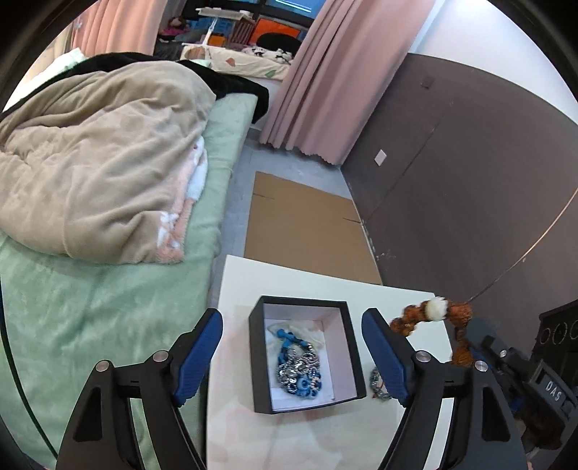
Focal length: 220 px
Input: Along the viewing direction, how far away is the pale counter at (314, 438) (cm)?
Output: About 18.4 cm.
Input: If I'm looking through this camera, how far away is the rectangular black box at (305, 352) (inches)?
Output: About 9.4 in.
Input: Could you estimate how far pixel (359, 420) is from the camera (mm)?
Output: About 213 mm.
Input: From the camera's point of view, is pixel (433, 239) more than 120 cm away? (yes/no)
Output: No.
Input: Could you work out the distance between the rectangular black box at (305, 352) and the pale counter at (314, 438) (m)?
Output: About 0.108 m.
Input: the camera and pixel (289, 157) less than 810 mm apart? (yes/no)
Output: No.
